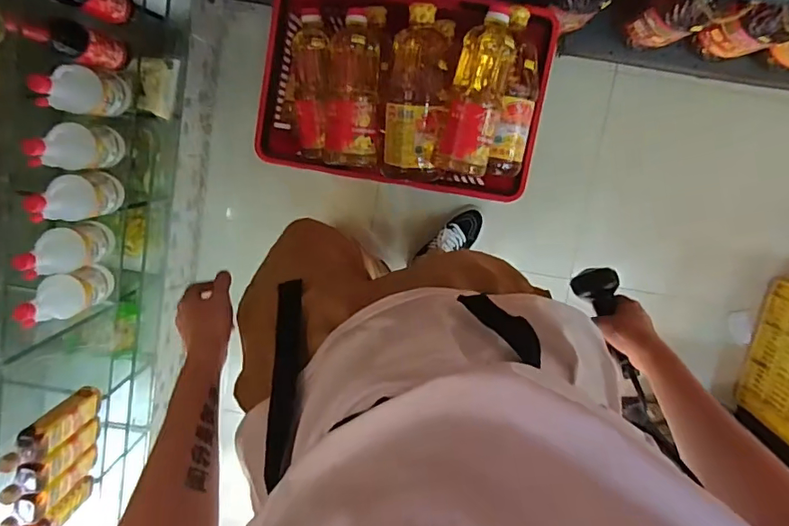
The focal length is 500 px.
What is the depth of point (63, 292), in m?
0.995
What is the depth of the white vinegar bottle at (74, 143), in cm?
97.8
